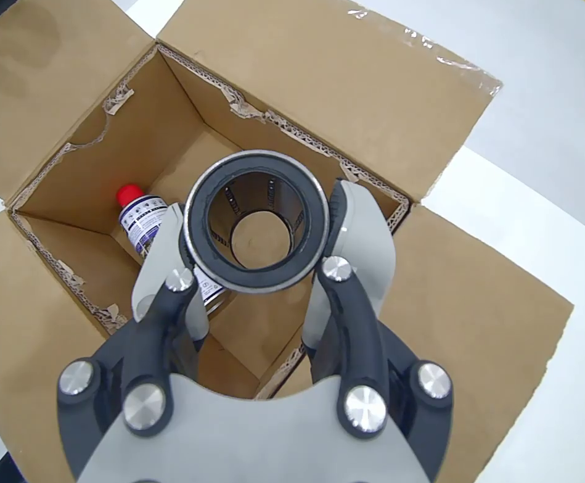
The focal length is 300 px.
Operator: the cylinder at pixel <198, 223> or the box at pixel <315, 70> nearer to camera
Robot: The cylinder
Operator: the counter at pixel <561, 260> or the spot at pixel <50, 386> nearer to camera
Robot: The spot at pixel <50, 386>
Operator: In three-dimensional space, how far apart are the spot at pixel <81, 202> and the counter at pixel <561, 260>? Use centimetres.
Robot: 58.1 centimetres
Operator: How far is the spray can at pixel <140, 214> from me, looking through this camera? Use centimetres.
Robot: 33.8 centimetres
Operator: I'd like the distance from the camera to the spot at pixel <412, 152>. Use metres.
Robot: 0.230 metres
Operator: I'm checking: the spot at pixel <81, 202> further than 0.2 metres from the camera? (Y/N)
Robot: Y
